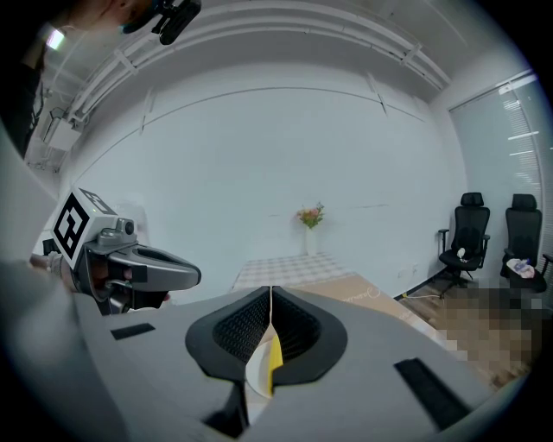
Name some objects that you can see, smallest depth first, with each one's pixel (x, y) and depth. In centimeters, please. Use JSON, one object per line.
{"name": "checkered tablecloth", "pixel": [295, 271], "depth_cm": 68.5}
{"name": "white flower vase", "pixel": [310, 236], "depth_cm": 86.7}

